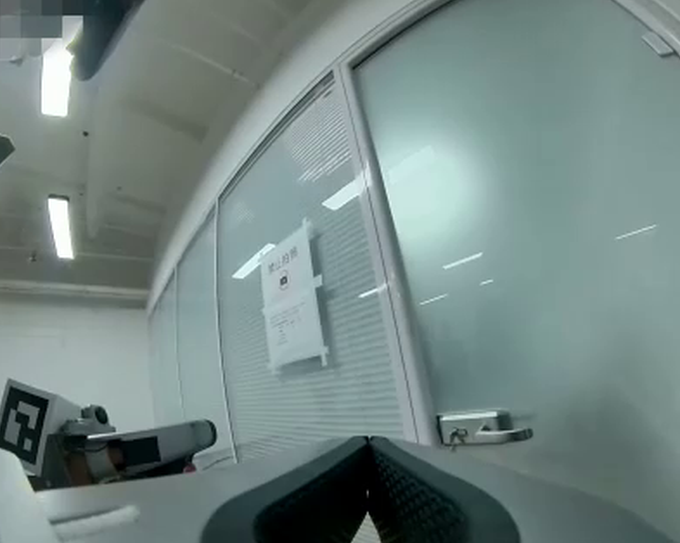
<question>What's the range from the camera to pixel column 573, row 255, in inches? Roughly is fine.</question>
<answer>around 15 inches</answer>
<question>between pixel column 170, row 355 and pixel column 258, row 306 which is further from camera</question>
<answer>pixel column 170, row 355</answer>
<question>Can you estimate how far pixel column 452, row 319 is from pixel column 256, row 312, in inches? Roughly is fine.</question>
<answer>around 32 inches</answer>
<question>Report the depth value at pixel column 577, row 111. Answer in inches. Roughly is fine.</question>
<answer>around 15 inches</answer>
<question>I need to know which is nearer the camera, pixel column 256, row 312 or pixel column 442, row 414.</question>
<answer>pixel column 442, row 414</answer>
